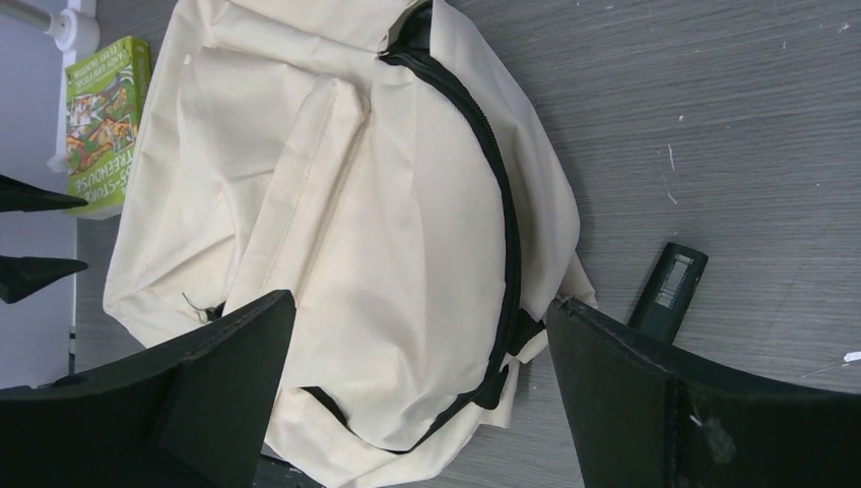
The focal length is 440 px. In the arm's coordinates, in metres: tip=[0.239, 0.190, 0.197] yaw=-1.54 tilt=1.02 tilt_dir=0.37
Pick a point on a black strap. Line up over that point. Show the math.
Black strap: pixel (527, 327)
Spot straight below the gripper: (480, 296)
Gap right in the image ≈ 0.006 m
Gap up in the image ≈ -0.019 m
Image right, in the arm's axes = (cos(yaw), sin(yaw)) = (cos(-1.54), sin(-1.54)) = (0.031, -1.000)
Image up, in the arm's axes = (-sin(yaw), cos(yaw)) = (1.000, 0.031)
Move = gap right × image right + gap up × image up = 0.006 × (0.031, -1.000) + (-0.019) × (1.000, 0.031) = (-0.019, -0.007) m
New position = tip + move = (0.239, 0.190) + (-0.019, -0.007) = (0.220, 0.183) m
Length of the move = √((-0.019)² + (-0.007)²) = 0.02025 m
Lined up before moving (within 0.02 m)? 0.02025 ≥ 0.02, so no
